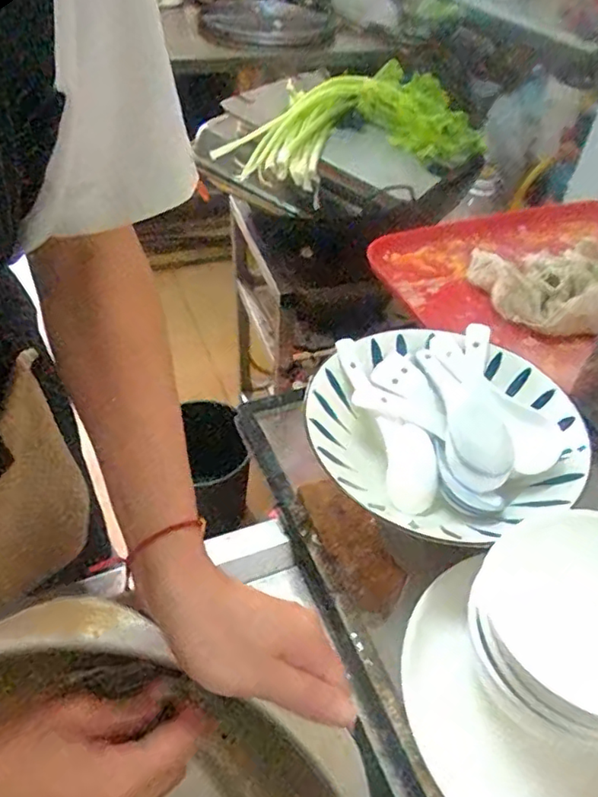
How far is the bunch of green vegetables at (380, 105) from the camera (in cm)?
90.0
